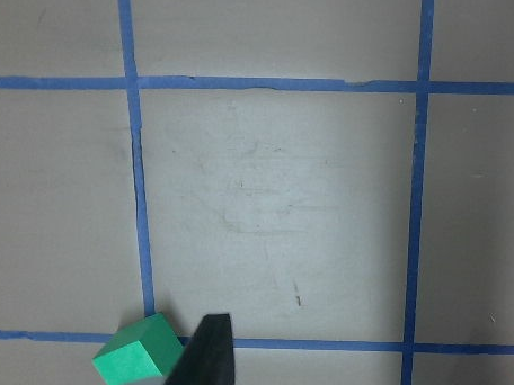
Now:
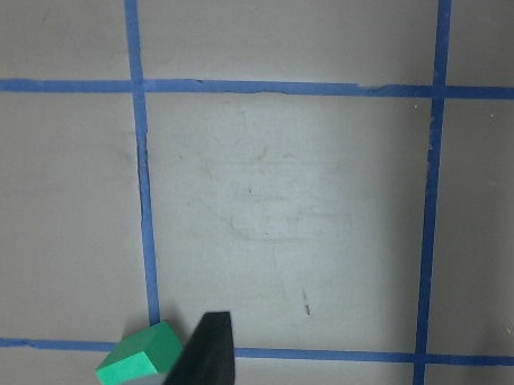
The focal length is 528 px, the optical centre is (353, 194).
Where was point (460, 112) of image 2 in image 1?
[444, 106]
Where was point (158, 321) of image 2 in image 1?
[153, 313]
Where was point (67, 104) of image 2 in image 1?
[63, 100]
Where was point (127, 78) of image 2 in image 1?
[122, 75]
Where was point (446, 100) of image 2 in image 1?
[431, 95]
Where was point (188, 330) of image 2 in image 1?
[183, 322]
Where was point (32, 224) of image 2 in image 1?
[29, 218]
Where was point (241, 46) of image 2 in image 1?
[232, 44]
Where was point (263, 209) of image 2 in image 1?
[254, 203]
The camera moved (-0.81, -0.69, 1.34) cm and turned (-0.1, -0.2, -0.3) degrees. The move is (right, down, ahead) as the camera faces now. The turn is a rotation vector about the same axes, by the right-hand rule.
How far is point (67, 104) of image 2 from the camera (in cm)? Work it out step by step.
Same point in image 1: (63, 100)
Lens distortion: small
Without the rotation = (63, 100) rotated by (0.1, 0.2, 0.3) degrees = (66, 98)
Shift in y = 98 - 104 = -6 px, too small to triangulate
Estimated depth: about 42.5 cm
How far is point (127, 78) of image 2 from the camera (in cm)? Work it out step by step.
Same point in image 1: (122, 75)
Lens distortion: small
Without the rotation = (122, 75) rotated by (0.1, 0.2, 0.3) degrees = (125, 73)
Shift in y = 73 - 78 = -5 px, too small to triangulate
Estimated depth: about 41.9 cm
